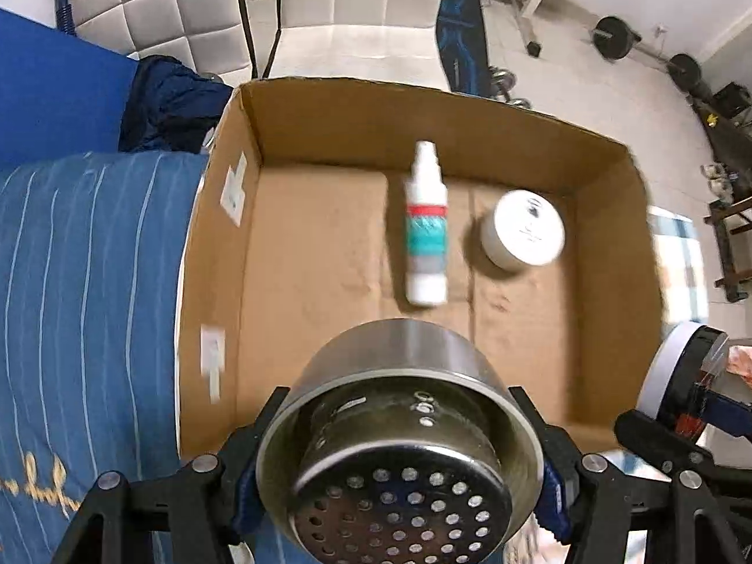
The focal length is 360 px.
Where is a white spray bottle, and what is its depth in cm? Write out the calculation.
Location: (425, 233)
Edges: (426, 141), (426, 307)
Size in pixels = 307 − 141 = 166 px
Actual size ≈ 13.5 cm
Distance from the camera = focal length × actual size ÷ size in pixels = 360 × 13.5 ÷ 166 = 29.3 cm
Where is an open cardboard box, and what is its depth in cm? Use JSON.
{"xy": [511, 122], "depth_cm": 24.7}
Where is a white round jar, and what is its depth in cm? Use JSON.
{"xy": [528, 230], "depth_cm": 28.5}
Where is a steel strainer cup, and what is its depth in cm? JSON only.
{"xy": [401, 460], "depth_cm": 6.3}
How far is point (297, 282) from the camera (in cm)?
28.7
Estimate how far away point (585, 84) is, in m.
1.36
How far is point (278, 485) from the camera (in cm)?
8.0
